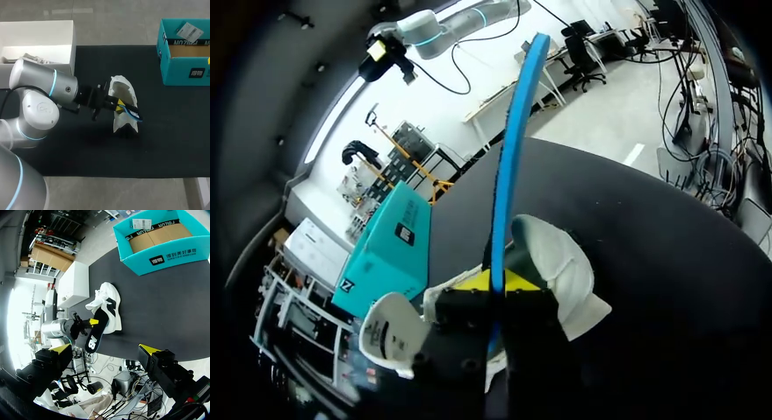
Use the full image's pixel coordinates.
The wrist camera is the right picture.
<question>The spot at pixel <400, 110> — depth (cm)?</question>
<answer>236.2 cm</answer>
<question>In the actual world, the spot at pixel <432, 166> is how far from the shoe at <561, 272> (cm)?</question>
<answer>311.4 cm</answer>
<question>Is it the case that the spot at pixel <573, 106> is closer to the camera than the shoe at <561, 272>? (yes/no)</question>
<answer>No</answer>
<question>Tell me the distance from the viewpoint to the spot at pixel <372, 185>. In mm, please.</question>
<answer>2382 mm</answer>
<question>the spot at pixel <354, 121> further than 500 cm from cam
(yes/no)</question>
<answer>No</answer>
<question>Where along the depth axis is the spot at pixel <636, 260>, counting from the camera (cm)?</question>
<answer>13.9 cm</answer>
